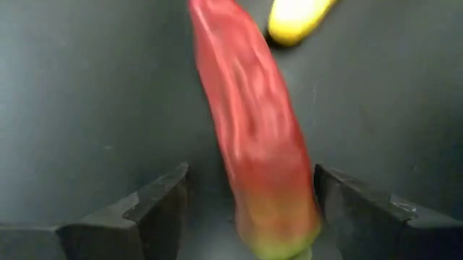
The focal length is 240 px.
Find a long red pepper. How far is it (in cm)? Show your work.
Position in the image: (252, 137)
Edges: (215, 135), (295, 115)
Span in pixels = √((295 - 215)² + (135 - 115)²) = 82 px
Actual span ≈ 3.5 cm
Distance from the camera = focal length × actual span / span in pixels = 240 × 3.5 / 82 = 10.2 cm
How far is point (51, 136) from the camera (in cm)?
12.4
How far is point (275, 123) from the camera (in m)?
0.10
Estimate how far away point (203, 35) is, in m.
0.10
